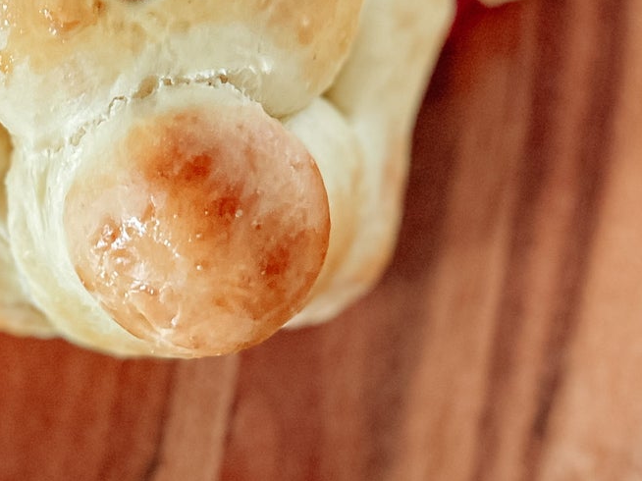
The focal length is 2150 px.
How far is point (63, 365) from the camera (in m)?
0.40
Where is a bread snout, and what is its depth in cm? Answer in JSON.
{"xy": [197, 222], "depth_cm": 30.5}
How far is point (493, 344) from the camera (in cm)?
40.5
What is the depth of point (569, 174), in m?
0.41
